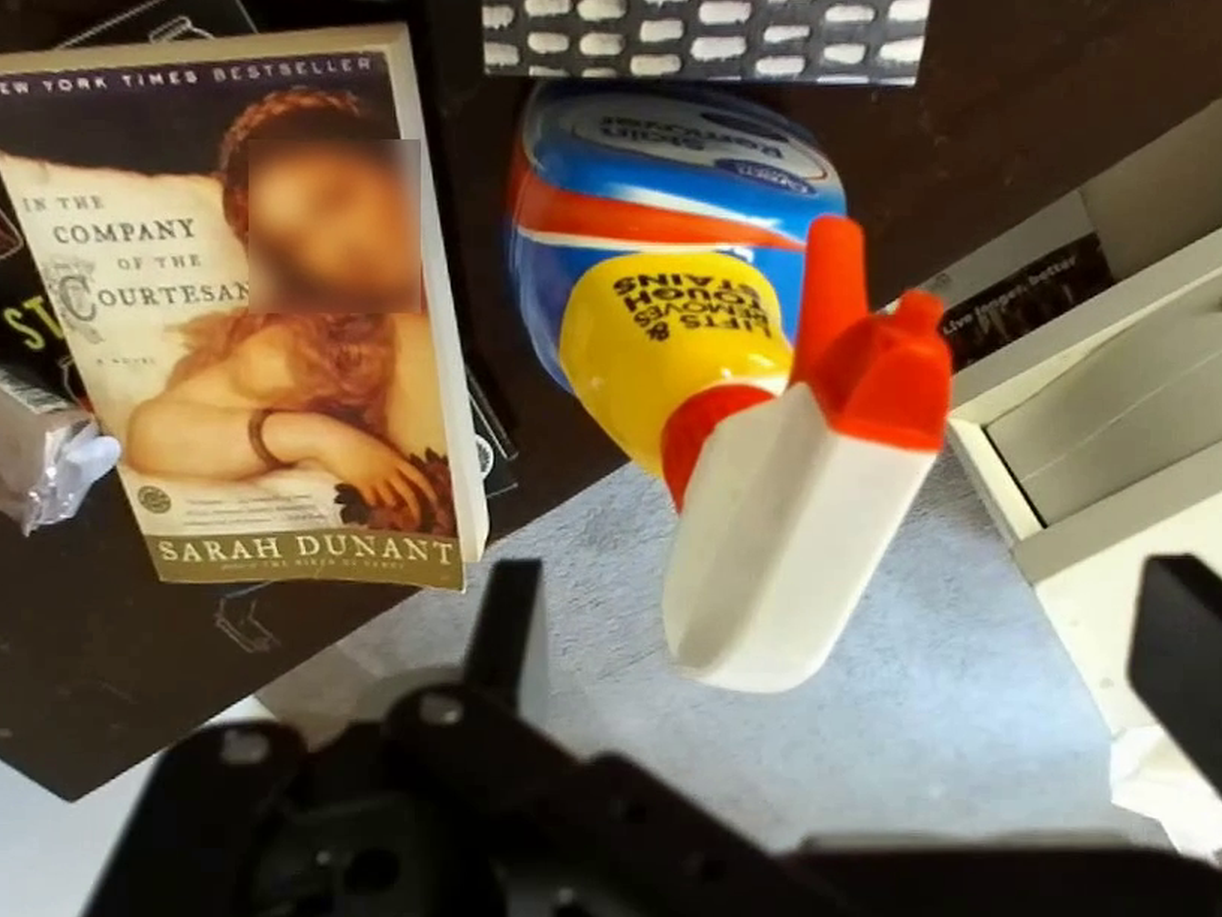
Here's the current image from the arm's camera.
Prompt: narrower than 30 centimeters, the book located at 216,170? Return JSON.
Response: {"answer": true}

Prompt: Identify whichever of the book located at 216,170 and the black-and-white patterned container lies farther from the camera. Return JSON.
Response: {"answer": "book"}

